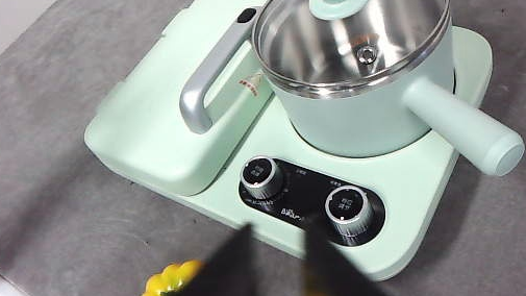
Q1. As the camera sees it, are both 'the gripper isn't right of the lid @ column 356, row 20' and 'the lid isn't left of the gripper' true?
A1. Yes

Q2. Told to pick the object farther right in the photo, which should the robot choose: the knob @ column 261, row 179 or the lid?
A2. The lid

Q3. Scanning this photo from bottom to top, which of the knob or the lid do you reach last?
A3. The lid

